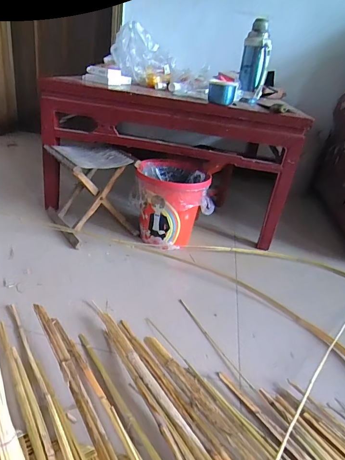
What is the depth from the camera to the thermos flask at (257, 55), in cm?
134.0
